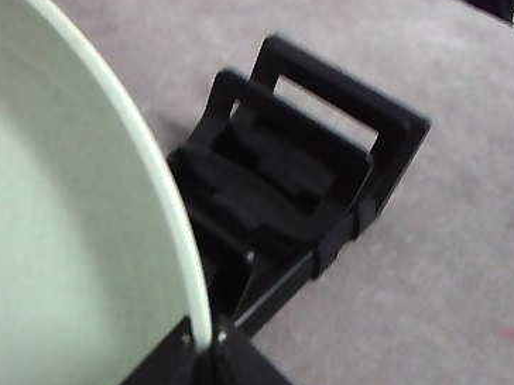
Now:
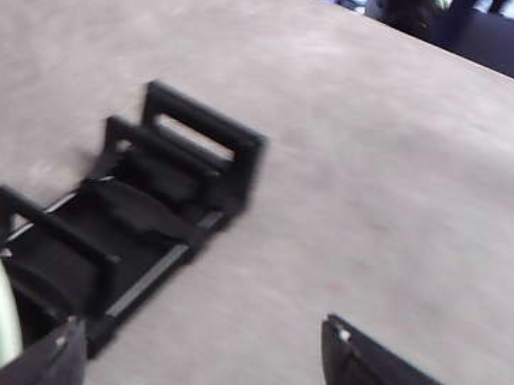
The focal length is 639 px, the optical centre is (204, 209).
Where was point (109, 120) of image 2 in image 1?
[221, 75]
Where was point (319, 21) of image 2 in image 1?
[432, 10]
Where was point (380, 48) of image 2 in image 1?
[506, 48]
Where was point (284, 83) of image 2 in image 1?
[402, 72]
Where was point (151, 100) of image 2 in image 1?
[271, 59]
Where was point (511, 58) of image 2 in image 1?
out of view
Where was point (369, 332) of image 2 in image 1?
out of view
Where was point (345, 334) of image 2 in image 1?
on the gripper
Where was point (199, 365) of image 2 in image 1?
out of view
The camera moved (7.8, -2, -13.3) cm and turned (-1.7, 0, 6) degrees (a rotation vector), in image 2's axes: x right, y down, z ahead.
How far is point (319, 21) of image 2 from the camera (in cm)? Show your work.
Match in image 1: (432, 10)
Lens distortion: small
Corrected for the turn = (432, 10) rotated by (1.7, 0, -6) degrees = (411, -34)
Disparity in x = 411 - 319 = 92 px
Pixels from centre = 411 - 204 = 207 px
Depth = (focal length * move right - pixels from centre * move ahead) / disparity = (639 * 7.8 - 207 * (-13.3)) / 92 = (4984.2 - (-2753.1)) / 92 = 7737.3 / 92 = 84.1 cm
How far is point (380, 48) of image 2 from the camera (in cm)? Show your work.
Match in image 1: (506, 48)
Lens distortion: small
Corrected for the turn = (506, 48) rotated by (1.7, 0, -6) degrees = (489, -3)
Disparity in x = 489 - 380 = 109 px
Pixels from centre = 489 - 204 = 285 px
Depth = (focal length * move right - pixels from centre * move ahead) / disparity = (639 * 7.8 - 285 * (-13.3)) / 109 = (4984.2 - (-3790.5)) / 109 = 8774.7 / 109 = 80.5 cm
